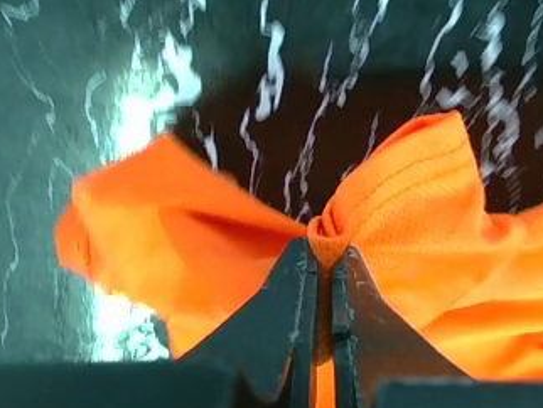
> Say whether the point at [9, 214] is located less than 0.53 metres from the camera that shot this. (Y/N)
Y
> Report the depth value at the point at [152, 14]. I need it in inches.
~14.5 inches
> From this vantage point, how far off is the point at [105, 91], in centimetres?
~37.9 centimetres
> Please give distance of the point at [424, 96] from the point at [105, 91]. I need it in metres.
~0.184 metres
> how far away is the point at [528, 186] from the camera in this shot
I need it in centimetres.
~39.7 centimetres
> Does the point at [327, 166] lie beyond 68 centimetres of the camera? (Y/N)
N
